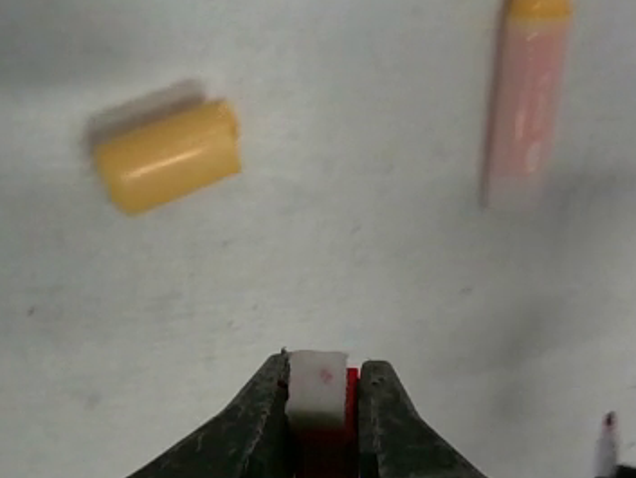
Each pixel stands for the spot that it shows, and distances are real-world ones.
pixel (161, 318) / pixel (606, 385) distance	260 mm
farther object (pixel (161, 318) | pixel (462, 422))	Pixel (462, 422)
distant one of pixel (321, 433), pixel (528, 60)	Pixel (528, 60)
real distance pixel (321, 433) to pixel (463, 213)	186 mm
